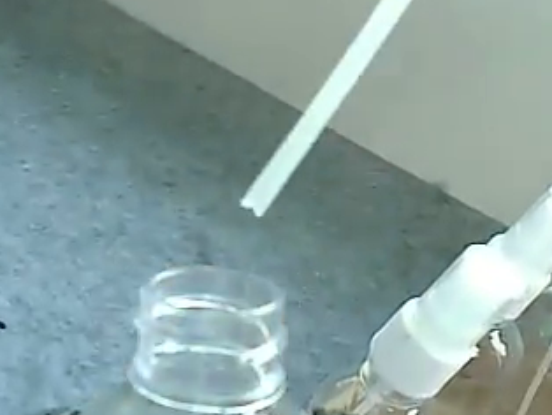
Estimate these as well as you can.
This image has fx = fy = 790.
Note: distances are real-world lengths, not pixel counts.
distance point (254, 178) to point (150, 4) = 242mm
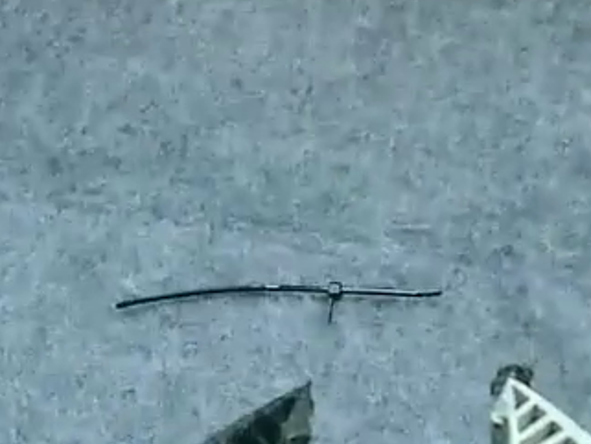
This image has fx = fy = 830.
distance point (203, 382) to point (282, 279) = 43mm
